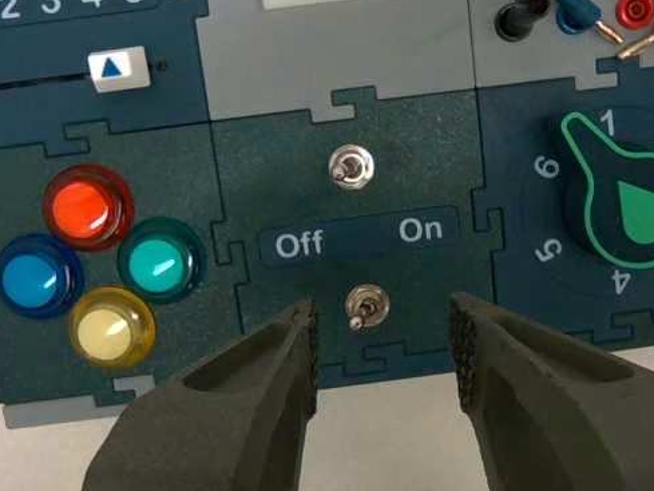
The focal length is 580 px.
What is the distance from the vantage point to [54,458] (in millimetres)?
338

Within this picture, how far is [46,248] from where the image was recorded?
219mm

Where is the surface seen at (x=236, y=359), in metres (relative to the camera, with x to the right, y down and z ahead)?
(-0.016, 0.020, 0.101)

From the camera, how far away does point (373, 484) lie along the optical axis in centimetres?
34.0

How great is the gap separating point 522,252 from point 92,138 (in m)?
0.17

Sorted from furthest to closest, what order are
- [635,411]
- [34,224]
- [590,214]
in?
[34,224] > [590,214] > [635,411]

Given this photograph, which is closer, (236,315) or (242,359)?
(242,359)

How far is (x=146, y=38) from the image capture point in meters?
0.21

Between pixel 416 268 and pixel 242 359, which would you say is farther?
pixel 416 268

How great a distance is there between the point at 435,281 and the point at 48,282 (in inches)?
5.75

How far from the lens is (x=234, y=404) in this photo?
0.09 meters

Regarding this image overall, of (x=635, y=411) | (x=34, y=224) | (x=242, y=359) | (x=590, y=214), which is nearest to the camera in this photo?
(x=635, y=411)

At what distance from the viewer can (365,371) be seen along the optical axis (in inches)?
9.23

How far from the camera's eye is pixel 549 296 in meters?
0.23

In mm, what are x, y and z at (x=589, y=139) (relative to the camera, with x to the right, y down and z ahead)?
(91, -37, 196)

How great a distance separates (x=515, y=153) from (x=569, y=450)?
15.4 cm

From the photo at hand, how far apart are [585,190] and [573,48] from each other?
0.180 ft

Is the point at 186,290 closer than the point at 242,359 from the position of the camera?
No

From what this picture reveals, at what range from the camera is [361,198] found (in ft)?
0.72

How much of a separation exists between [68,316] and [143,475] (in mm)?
171

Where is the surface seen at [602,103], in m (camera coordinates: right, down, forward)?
(0.105, -0.054, 0.213)

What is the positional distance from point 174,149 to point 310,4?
0.240 feet

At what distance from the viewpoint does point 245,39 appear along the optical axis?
209 mm
